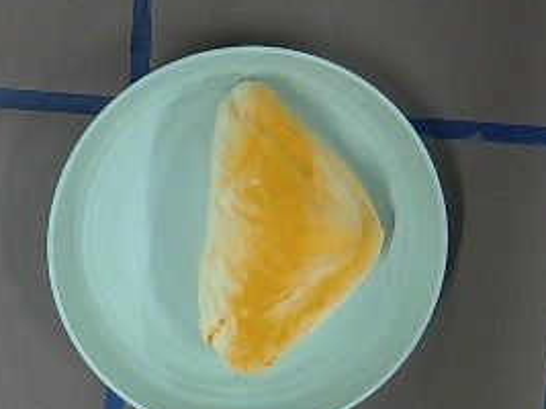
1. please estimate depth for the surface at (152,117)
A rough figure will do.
Depth: 47 cm.
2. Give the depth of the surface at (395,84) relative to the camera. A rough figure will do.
Maybe 49 cm.
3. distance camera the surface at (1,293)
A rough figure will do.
It's roughly 48 cm from the lens.
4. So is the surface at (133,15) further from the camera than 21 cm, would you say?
yes
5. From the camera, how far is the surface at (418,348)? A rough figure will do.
Close to 52 cm.
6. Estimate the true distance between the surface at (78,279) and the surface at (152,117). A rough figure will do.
It comes to 9 cm.
